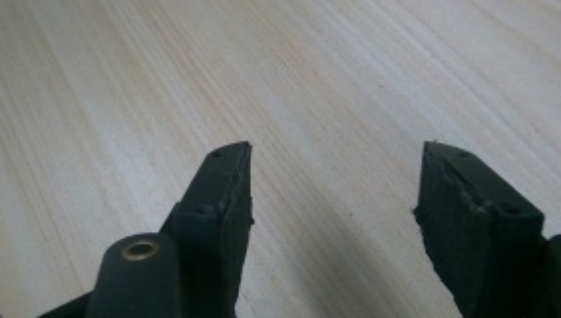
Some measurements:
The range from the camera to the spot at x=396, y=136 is 14.4cm.
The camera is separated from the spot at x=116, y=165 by 15.8cm.
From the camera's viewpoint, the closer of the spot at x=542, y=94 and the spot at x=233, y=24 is the spot at x=542, y=94.
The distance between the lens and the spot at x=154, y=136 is 15.9cm.
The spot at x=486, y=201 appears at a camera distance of 7.0cm.
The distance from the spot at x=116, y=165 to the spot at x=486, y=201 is 12.8cm.
